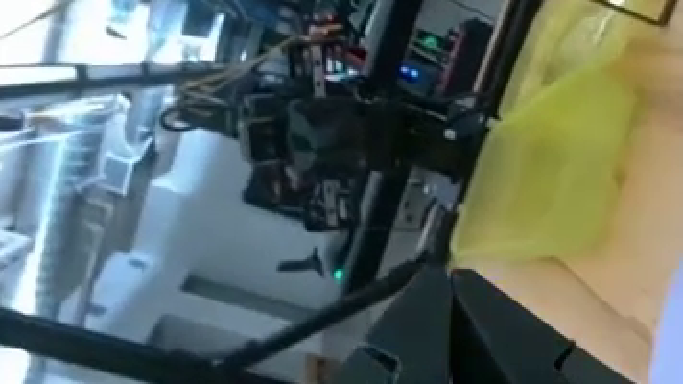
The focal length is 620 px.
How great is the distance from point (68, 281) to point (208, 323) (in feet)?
3.234

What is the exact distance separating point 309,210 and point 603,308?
309 millimetres

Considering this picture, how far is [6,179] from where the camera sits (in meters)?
4.316

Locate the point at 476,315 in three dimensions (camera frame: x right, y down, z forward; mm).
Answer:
(18, 17, 84)

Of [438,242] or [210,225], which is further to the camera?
[210,225]

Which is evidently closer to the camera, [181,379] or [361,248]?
[181,379]

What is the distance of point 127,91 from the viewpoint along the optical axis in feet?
13.814

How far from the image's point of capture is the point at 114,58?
4.262 meters

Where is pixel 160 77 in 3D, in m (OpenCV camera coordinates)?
(-1.201, -0.765, 4.273)

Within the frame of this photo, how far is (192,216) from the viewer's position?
4514 millimetres

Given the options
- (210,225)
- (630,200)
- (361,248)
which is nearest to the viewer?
(630,200)

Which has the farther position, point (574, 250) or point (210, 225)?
point (210, 225)

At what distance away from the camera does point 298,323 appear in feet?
2.528

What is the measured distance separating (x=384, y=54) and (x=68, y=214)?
374.9 centimetres

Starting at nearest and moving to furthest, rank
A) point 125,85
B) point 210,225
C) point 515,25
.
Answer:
point 515,25 → point 125,85 → point 210,225

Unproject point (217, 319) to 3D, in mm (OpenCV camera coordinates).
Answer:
(-883, 922, 4613)

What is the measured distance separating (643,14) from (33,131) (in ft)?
14.415

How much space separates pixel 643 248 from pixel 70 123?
4451mm

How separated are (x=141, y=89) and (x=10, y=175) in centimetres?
104.8

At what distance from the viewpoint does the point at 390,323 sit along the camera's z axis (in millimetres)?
81

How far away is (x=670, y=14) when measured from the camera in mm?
405

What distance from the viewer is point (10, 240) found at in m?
4.294

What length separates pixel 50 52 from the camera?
3.996m
